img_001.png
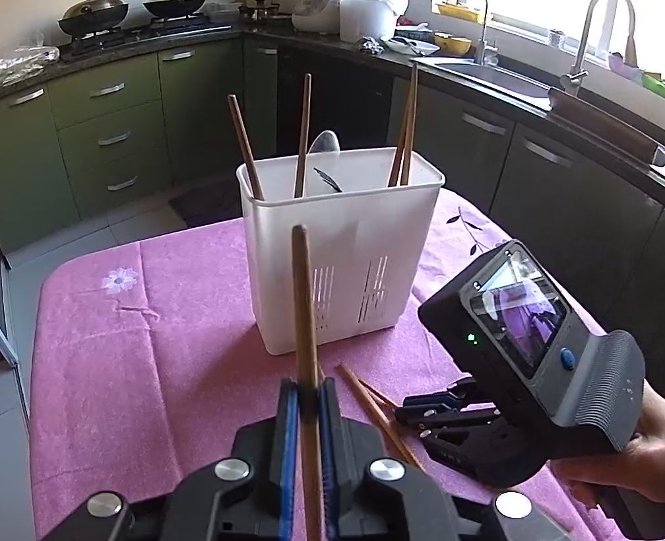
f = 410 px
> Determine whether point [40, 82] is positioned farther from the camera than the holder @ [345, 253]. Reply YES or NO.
YES
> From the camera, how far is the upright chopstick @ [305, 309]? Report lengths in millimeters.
137 millimetres
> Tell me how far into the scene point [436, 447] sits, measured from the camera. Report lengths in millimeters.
219 millimetres
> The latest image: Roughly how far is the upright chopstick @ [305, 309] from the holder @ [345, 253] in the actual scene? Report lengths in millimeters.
157 millimetres
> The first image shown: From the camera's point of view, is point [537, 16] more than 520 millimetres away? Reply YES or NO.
YES
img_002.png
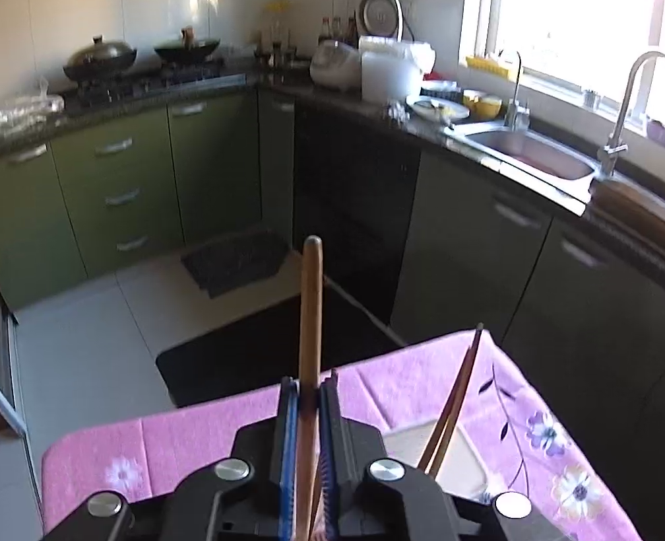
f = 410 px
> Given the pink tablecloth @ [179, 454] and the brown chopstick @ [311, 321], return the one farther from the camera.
The pink tablecloth
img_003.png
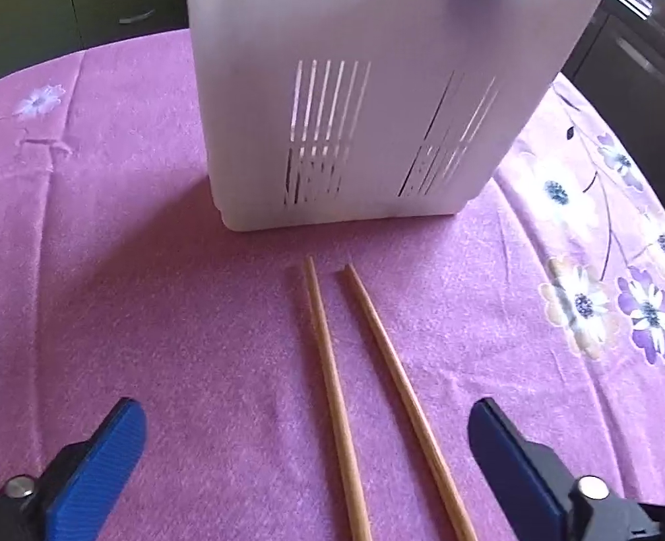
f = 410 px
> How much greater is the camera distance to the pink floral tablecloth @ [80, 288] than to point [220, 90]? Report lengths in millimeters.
48 millimetres
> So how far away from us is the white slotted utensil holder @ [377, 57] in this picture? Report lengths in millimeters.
114 millimetres
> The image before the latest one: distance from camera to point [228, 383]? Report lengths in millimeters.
1295 millimetres
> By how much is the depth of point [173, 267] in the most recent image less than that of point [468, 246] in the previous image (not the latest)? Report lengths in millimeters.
837 millimetres
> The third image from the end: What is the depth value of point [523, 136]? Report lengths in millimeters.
849 millimetres
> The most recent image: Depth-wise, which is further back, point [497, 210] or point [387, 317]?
Point [497, 210]
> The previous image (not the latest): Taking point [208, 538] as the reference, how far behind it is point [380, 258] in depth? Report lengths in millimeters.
1286 millimetres
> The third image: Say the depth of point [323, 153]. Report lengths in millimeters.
152 millimetres
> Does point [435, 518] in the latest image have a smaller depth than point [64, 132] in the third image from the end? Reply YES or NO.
YES
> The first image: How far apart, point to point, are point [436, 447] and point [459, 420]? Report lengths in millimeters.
25 millimetres
